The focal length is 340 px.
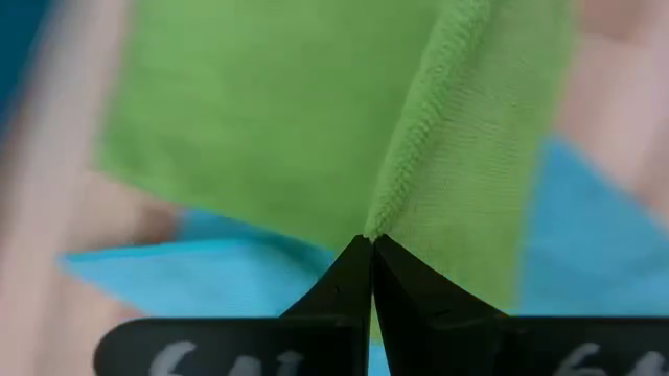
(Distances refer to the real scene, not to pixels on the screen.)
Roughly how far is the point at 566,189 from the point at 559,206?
10 mm

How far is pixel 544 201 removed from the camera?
19.8cm

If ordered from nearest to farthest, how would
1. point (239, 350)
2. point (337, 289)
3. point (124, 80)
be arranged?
point (239, 350) → point (337, 289) → point (124, 80)

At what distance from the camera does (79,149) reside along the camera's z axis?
23.7 cm

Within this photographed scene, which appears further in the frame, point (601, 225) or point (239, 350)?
point (601, 225)

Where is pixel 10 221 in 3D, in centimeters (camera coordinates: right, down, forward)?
(-24.4, 2.3, 25.1)

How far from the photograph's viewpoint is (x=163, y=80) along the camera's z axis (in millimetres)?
223

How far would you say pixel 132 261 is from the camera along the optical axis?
226mm

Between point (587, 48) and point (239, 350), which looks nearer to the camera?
point (239, 350)

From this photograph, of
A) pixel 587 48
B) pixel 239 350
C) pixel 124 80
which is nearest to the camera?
pixel 239 350

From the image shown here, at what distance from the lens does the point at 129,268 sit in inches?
8.96

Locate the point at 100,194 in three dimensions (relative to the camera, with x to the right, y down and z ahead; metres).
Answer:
(-0.168, 0.002, 0.238)

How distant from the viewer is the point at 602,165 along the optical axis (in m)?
0.19

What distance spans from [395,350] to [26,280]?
1.007ft

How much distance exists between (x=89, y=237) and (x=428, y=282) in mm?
264

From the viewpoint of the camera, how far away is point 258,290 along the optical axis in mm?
213

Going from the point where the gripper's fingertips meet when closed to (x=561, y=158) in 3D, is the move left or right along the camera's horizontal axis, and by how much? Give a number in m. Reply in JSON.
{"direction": "right", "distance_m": 0.120}

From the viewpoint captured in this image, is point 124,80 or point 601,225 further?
point 124,80

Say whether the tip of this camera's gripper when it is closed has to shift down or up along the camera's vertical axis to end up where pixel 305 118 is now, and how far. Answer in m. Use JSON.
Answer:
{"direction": "up", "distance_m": 0.065}

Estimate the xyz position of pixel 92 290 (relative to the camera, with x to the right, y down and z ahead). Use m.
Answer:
(-0.181, 0.073, 0.248)

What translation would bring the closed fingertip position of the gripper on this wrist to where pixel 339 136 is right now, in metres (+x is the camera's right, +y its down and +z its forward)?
(-0.009, -0.053, 0.101)

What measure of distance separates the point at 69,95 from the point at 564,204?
33.2cm

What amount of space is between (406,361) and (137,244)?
0.23 meters

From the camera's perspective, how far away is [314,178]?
215 mm

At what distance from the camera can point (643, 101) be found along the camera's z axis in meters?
0.19

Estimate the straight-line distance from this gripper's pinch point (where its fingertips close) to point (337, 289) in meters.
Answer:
0.04
